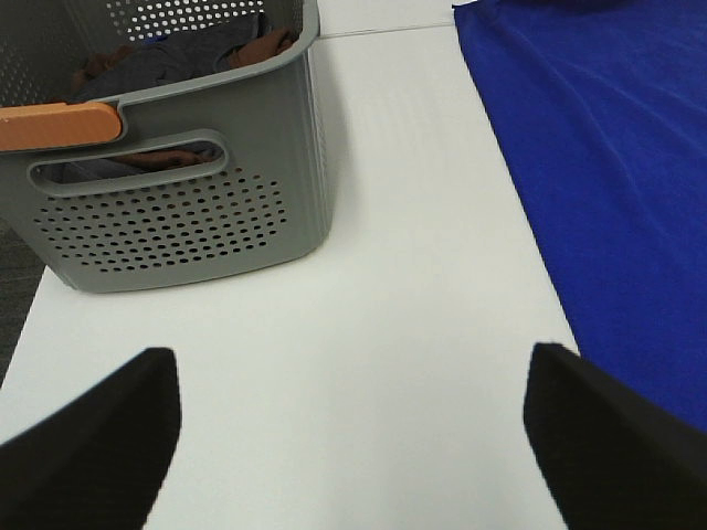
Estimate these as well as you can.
gripper advance needed to reach the orange handle at <55, 125> ... 20.5 cm.
the orange handle at <55, 125> offset left or right of the jaws ... 15.9 cm left.
the orange handle at <55, 125> vertical displacement from end effector boresight, wrist camera ... 2.5 cm up.
